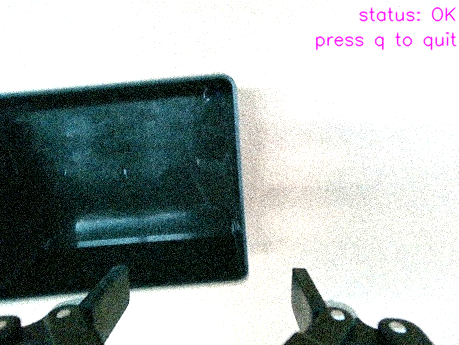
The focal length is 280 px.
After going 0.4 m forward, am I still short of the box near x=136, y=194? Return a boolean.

false

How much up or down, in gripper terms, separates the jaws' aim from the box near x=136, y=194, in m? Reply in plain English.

Roughly 0.002 m up.

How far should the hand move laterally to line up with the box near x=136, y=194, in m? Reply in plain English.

0.124 m left or so.

